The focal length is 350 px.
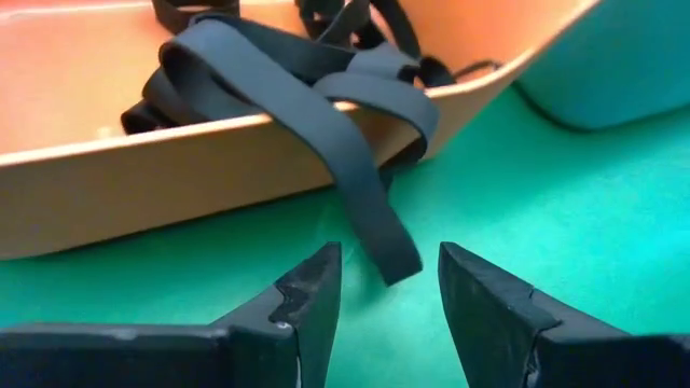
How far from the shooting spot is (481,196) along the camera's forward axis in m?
0.192

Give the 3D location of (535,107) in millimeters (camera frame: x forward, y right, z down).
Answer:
(241, 130, -63)

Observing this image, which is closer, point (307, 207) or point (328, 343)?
point (328, 343)

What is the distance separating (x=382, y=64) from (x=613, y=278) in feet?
0.559

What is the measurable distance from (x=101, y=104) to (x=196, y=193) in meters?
0.092

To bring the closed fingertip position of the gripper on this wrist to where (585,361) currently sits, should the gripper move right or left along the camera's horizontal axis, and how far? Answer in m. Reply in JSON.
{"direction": "right", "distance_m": 0.019}

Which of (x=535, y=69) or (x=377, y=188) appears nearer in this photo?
(x=377, y=188)

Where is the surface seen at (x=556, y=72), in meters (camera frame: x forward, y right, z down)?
(0.218, 0.131, -0.079)

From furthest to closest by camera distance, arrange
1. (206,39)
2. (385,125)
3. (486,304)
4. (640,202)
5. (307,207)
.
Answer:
1. (640,202)
2. (307,207)
3. (385,125)
4. (206,39)
5. (486,304)

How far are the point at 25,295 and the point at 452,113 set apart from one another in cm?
17.1

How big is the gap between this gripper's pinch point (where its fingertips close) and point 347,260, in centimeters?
5.1

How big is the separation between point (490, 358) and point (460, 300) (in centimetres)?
1.5

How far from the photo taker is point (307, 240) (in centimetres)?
15.9

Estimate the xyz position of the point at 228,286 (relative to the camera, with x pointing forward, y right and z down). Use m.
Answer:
(0.143, -0.049, 0.036)

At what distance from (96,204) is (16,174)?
2.7cm

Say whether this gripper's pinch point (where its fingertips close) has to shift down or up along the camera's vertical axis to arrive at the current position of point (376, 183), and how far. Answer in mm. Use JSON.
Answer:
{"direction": "up", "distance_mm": 23}

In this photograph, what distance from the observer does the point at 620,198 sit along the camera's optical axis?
215 mm

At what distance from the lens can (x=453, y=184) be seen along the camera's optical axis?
19.2 centimetres

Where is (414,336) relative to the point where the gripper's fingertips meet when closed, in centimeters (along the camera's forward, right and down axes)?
(3.9, 1.8, 4.0)

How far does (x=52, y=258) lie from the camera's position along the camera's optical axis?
134mm

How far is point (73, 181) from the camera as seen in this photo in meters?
0.089

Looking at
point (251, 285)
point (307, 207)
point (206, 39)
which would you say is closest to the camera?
point (206, 39)

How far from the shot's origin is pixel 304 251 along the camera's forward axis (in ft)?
0.512

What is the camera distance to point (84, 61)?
0.177 m

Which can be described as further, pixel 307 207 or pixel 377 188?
pixel 307 207

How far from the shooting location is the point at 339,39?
0.607 feet

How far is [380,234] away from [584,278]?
135mm
